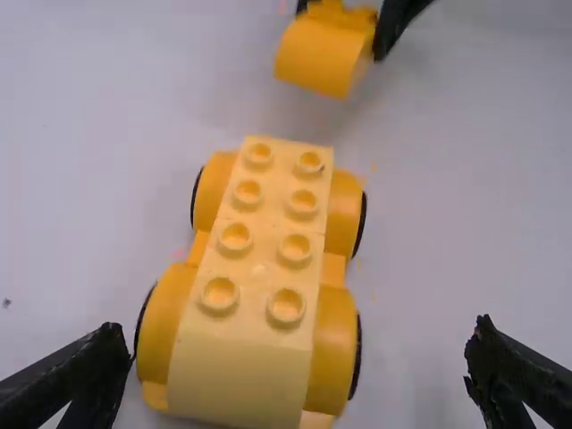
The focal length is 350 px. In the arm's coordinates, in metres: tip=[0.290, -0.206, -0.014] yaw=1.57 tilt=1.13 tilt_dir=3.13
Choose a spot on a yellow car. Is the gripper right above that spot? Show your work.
Yellow car: pixel (260, 269)
Going straight down, the gripper lands at: (295, 344)
Gap right in the picture ≈ -0.010 m
Gap up in the picture ≈ 0.015 m
Picture right, in the arm's axes = (cos(yaw), sin(yaw)) = (cos(1.57), sin(1.57)) = (0.001, 1.000)
Picture up, in the arm's axes = (-sin(yaw), cos(yaw)) = (-1.000, 0.001)
Move = gap right × picture right + gap up × picture up = -0.010 × (0.001, 1.000) + 0.015 × (-1.000, 0.001) = (-0.015, -0.010) m
Goal = tip + move = (0.290, -0.206) + (-0.015, -0.010) = (0.275, -0.216) m
Distance to move = √((-0.015)² + (-0.010)²) = 0.018 m
Lined up (within 0.02 m)? 0.018 < 0.02, so yes
